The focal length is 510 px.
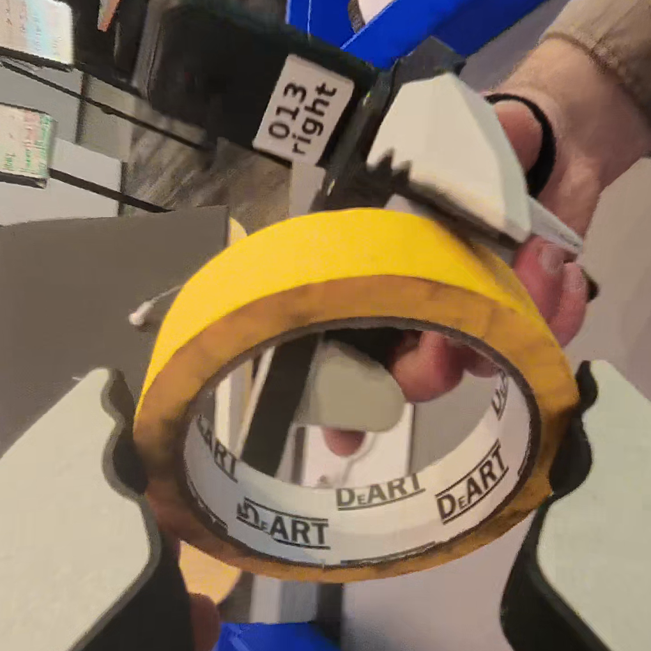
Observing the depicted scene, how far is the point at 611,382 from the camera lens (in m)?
0.11

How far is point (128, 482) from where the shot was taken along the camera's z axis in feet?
0.31

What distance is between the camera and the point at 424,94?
131 millimetres

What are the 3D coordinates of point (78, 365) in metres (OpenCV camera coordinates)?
(-0.209, 0.040, 0.448)

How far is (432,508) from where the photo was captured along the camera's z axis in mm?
134

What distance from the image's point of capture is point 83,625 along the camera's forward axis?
2.37 inches

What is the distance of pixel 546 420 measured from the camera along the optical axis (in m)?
0.10

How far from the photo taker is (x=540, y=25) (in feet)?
1.49

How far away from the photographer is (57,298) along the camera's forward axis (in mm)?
476

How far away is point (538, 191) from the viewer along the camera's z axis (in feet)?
0.69

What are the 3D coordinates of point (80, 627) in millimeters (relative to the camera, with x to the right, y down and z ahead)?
(-30, 38, 60)
